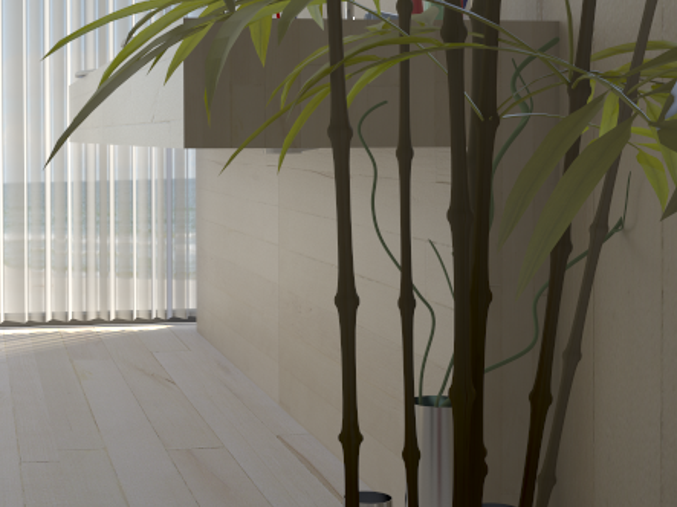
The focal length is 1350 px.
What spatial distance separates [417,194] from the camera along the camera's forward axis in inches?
83.2

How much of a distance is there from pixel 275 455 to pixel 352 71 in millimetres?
1022

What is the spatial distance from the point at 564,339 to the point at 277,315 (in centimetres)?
126

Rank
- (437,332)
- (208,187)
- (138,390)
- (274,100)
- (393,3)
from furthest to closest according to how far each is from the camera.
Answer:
(208,187), (138,390), (393,3), (437,332), (274,100)

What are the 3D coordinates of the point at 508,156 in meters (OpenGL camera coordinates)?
(0.23, 0.14, -1.92)

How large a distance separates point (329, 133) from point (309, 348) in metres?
2.13

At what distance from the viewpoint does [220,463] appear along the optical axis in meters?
2.56

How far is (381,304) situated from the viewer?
232 cm

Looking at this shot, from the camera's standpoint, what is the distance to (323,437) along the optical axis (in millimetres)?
2728

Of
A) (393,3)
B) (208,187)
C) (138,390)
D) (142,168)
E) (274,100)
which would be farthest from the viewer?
(142,168)

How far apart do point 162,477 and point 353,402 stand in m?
1.77

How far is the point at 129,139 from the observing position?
8.05 feet

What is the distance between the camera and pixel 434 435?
1.66m

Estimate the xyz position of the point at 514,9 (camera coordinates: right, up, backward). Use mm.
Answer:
(265, 370, -2074)

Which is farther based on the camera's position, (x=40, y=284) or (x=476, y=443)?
(x=40, y=284)

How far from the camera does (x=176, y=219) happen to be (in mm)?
4334

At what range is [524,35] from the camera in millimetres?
1909

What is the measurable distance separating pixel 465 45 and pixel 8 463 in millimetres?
1990

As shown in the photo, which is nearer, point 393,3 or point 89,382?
point 393,3

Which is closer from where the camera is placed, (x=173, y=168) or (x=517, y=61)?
(x=517, y=61)

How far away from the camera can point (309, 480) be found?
8.06 ft

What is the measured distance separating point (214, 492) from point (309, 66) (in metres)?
0.86

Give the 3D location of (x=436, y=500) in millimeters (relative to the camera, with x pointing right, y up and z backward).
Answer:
(114, -294, -1666)
